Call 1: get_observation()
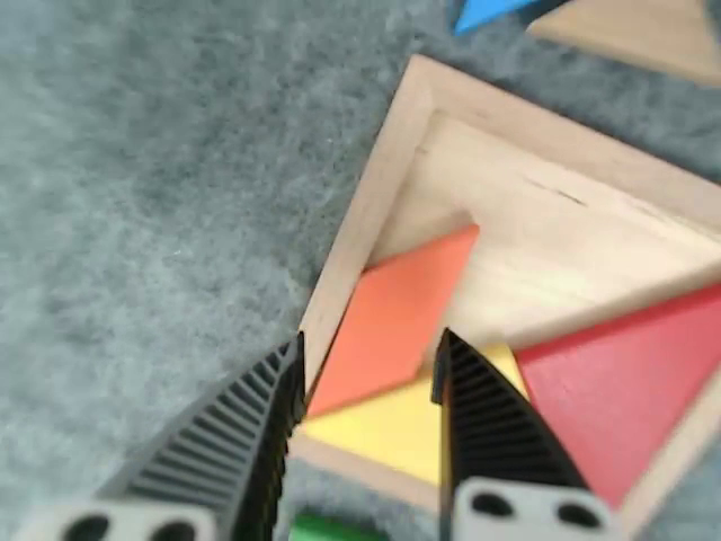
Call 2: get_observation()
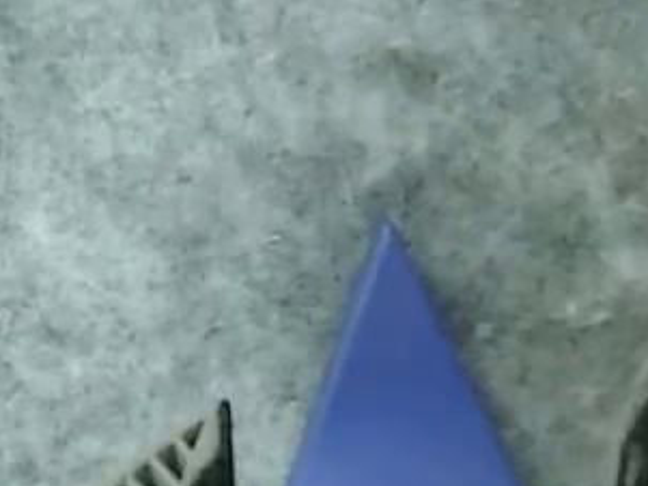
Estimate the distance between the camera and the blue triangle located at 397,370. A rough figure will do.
It's 5 in away.
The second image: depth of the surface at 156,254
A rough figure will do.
Looks like 6 in.
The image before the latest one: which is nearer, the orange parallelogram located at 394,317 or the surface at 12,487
That's the orange parallelogram located at 394,317.
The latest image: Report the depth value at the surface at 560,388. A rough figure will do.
6 in from the camera.
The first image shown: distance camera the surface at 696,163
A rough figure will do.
I'd say 5 in.
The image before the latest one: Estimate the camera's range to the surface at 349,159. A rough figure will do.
I'd estimate 6 in.
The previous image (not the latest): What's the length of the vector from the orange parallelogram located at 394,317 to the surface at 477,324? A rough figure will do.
approx 1 in
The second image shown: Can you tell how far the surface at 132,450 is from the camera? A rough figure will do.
The surface at 132,450 sits about 6 in away.
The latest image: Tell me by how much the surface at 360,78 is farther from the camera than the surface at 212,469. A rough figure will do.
1 in more distance.
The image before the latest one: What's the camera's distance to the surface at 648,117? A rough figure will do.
Roughly 5 in from the viewpoint.
